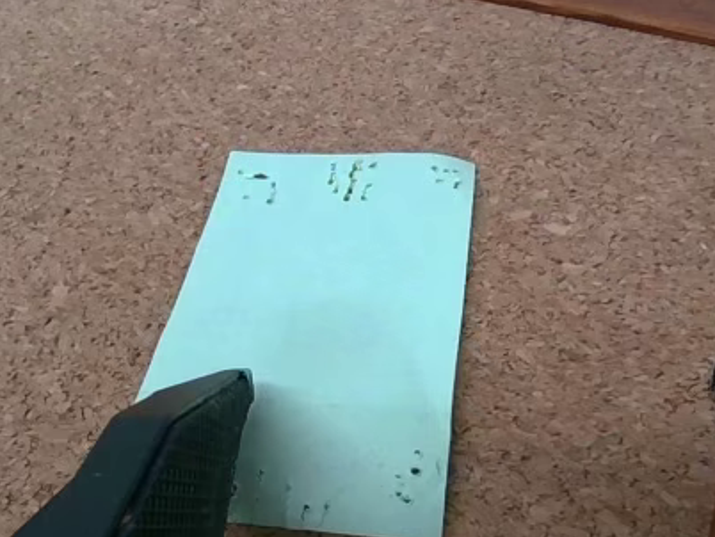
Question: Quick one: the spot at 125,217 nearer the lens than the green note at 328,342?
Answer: No

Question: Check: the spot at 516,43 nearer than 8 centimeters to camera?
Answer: No

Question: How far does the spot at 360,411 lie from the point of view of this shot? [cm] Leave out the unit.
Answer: 10.6

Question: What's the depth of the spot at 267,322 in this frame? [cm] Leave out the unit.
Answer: 11.8

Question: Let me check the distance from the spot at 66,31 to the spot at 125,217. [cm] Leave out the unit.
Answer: 6.8

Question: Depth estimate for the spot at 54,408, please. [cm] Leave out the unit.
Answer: 11.5

